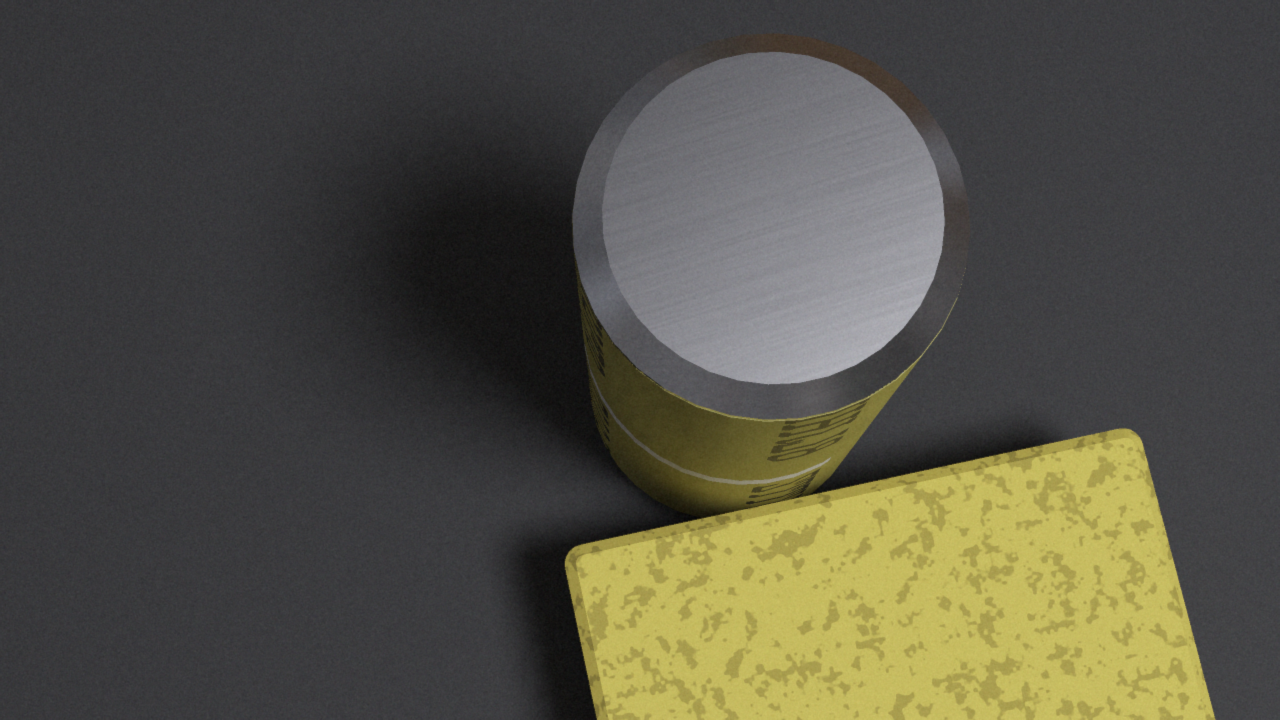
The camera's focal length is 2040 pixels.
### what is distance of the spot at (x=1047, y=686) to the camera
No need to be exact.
Close to 35 centimeters.

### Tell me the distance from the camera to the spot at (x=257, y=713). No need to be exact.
39 centimeters from the camera.

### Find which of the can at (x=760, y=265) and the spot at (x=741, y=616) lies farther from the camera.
The farther one is the spot at (x=741, y=616).

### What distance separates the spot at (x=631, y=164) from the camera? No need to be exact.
Somewhere near 27 centimeters.

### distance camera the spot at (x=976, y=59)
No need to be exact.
The depth is 41 centimeters.

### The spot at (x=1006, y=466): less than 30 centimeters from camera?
No.

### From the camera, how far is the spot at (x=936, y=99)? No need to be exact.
Maybe 41 centimeters.

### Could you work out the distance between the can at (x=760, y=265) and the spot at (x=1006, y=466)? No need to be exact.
Roughly 11 centimeters in a straight line.

